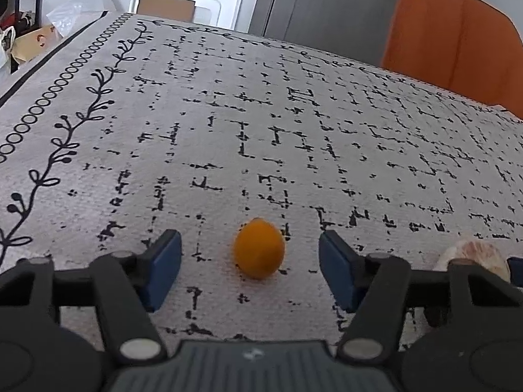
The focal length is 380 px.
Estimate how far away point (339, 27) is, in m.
1.655
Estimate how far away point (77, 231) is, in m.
0.159
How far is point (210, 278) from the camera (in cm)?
16.1
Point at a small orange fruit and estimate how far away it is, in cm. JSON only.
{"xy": [260, 243], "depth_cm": 16.4}
